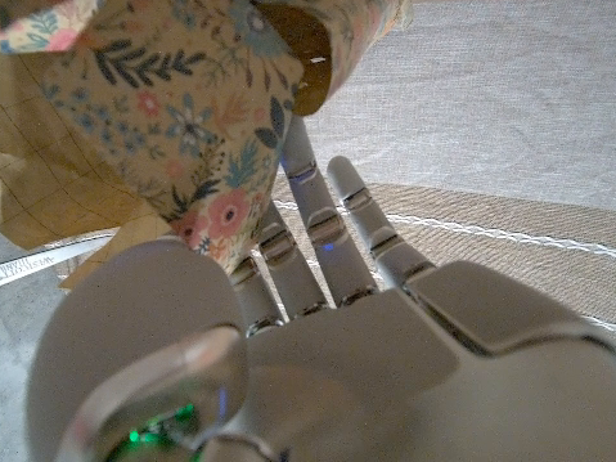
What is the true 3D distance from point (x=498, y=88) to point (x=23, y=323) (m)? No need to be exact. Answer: Around 1.25 metres
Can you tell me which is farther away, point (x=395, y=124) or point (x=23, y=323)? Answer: Point (x=23, y=323)
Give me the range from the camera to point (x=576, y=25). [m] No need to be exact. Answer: Around 0.39 metres
